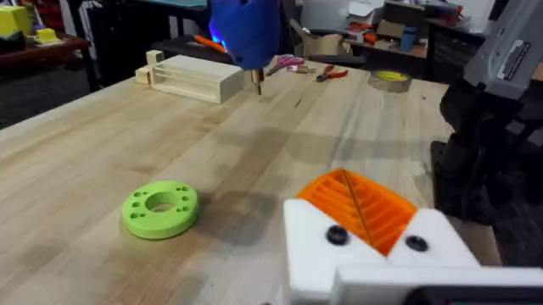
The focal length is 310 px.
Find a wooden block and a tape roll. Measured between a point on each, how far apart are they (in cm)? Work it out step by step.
Wooden block: at (199, 78), depth ≈ 67.3 cm
Tape roll: at (390, 80), depth ≈ 79.3 cm
Gap in the image plane ≈ 46.4 cm
Depth gap = 79.3 - 67.3 = 12.0 cm
Total distance = sqrt(gap in the image plane^2 + depth gap^2) = sqrt(46.4^2 + 12.0^2) = 47.9 cm
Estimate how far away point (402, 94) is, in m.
0.779
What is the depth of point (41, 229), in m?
0.356
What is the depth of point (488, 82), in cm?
35.9
